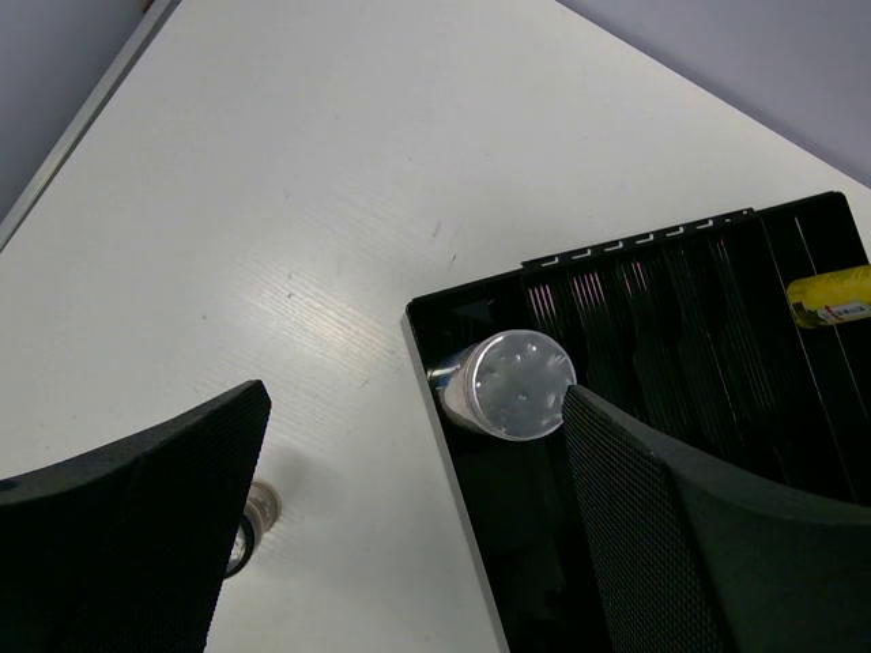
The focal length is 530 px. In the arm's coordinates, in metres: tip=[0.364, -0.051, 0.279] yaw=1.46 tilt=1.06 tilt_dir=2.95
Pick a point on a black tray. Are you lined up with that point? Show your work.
Black tray: pixel (672, 323)
Where the gripper would land if lowered straight down: (375, 411)
Offset right in the image ~ 0.244 m
Offset up in the image ~ 0.076 m
Image right, in the arm's axes = (cos(yaw), sin(yaw)) = (cos(1.46), sin(1.46)) = (0.111, 0.994)
Image up, in the arm's axes = (-sin(yaw), cos(yaw)) = (-0.994, 0.111)
Move = offset right * image right + offset up * image up = 0.244 * (0.111, 0.994) + 0.076 * (-0.994, 0.111) = (-0.048, 0.251) m
New position = tip + move = (0.364, -0.051) + (-0.048, 0.251) = (0.316, 0.200) m
Length of the move = sqrt((-0.048)**2 + 0.251**2) = 0.256 m
Lined up (within 0.02 m)? 0.256 >= 0.02, so no
